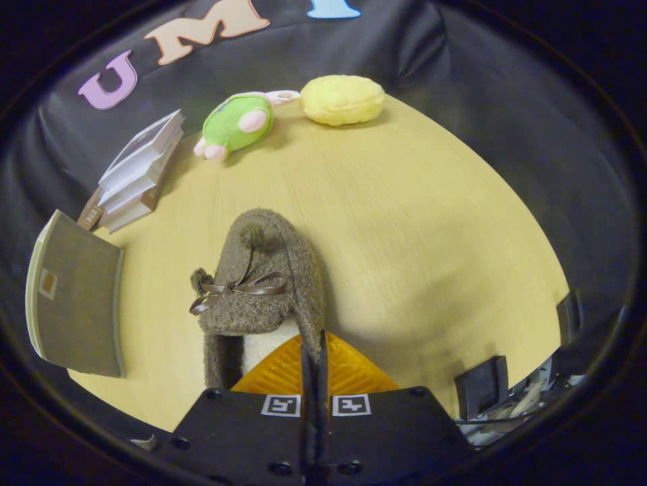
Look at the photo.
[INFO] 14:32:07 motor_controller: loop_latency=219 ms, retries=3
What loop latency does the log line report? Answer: The log line reports a loop latency of 219 ms.
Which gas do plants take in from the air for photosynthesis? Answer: Plants take in carbon dioxide for photosynthesis.
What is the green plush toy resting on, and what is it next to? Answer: The green plush toy is on the table, next to a yellow plush object.
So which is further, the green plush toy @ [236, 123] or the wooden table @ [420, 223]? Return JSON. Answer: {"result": "green plush toy"}
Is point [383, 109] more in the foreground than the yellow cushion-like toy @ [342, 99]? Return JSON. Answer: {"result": false}
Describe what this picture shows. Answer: A gripper holds a fuzzy brown slipper with a bow over a light wooden table, with plush toys, a stack of books and a grey box-like object around it.
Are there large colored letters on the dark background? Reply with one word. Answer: Yes
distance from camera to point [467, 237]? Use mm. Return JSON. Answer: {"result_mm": 228}
